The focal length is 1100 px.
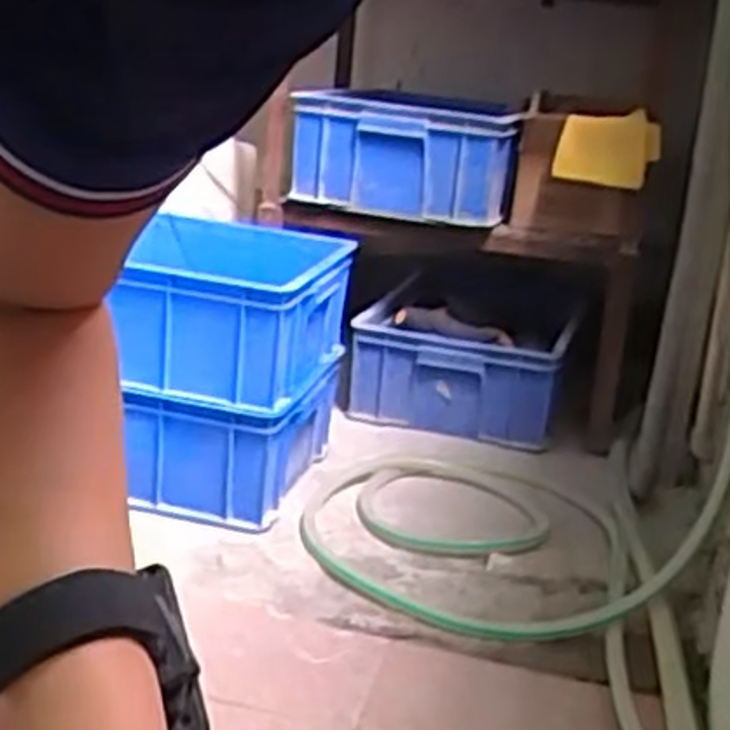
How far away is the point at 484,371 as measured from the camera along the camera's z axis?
1.950m

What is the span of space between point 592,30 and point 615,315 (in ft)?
1.850

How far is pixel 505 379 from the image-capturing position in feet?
6.374

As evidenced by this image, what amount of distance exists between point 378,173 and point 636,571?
834 millimetres

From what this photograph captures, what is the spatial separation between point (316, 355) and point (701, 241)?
586 millimetres

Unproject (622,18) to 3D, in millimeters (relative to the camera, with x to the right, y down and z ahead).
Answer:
(472, -635, 2022)

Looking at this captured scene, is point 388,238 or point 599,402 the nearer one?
point 599,402

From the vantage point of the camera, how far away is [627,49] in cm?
201.0

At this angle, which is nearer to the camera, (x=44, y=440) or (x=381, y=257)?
(x=44, y=440)

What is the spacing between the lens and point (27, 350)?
0.376 m

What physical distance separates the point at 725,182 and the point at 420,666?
0.772m

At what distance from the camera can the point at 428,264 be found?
247.3 centimetres

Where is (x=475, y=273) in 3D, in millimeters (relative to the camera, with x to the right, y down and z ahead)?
(236, -195, 2343)

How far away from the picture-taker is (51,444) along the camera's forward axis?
36.9 cm

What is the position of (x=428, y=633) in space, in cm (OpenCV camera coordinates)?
(7.7, 32.2, 131.7)

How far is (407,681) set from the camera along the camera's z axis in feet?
4.013

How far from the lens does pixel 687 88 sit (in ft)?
6.247

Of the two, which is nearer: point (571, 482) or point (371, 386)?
point (571, 482)

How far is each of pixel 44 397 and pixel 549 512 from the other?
4.476ft

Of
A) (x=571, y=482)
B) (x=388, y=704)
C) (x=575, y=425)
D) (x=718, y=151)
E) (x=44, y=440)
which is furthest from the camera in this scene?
(x=575, y=425)

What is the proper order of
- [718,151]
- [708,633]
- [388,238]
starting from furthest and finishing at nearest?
1. [388,238]
2. [718,151]
3. [708,633]

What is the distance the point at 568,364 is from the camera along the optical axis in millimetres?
2030

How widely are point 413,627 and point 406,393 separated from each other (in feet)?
2.273
